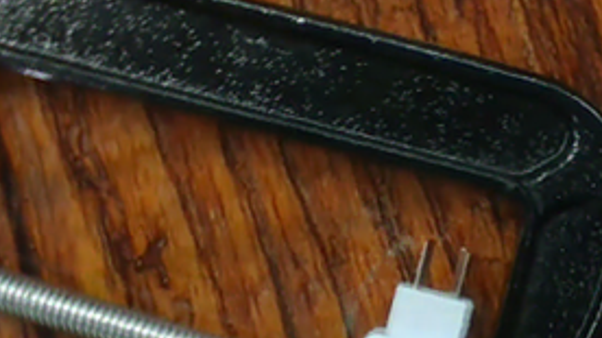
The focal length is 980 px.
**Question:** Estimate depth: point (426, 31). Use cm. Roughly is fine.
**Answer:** 36 centimetres.

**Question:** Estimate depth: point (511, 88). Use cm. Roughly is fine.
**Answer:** 34 centimetres.

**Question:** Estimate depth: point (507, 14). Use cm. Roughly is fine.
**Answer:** 35 centimetres.

